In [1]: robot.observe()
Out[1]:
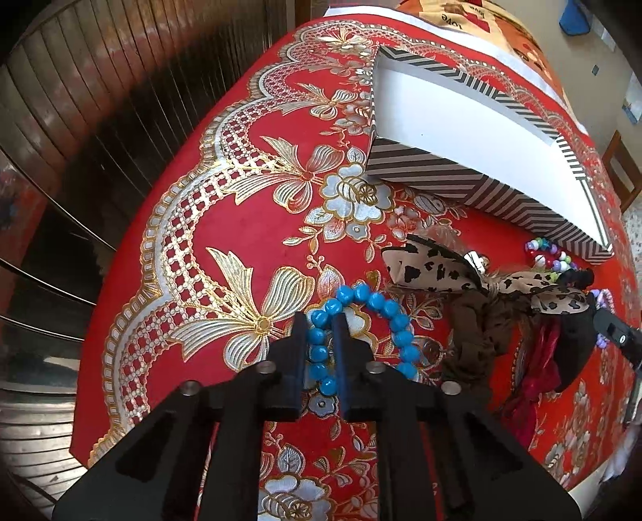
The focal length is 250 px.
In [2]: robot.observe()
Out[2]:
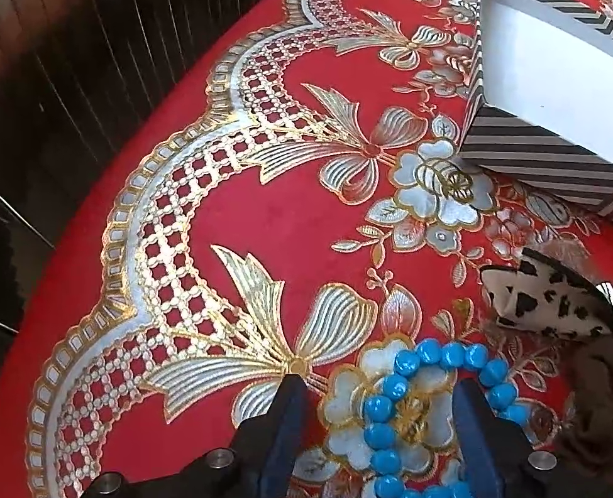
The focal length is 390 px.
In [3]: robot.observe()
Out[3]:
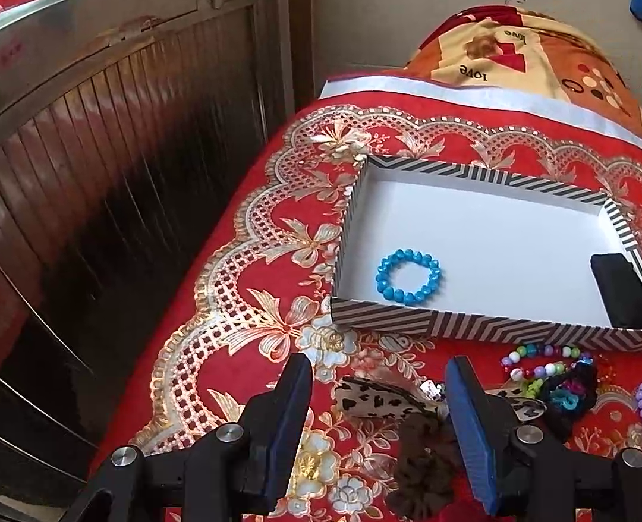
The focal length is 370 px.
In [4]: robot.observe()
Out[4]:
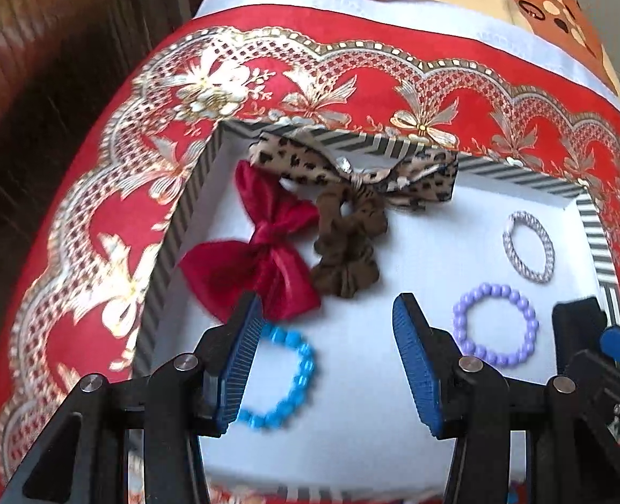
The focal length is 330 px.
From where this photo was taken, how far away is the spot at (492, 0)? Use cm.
29.2 cm.
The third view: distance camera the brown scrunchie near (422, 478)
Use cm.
19.0 cm.
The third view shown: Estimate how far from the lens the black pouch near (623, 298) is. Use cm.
26.1 cm.
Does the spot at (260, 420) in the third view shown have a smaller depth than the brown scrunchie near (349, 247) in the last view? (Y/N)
Y.
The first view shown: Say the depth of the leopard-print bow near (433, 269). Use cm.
11.1 cm.
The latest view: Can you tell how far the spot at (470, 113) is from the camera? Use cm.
28.9 cm.
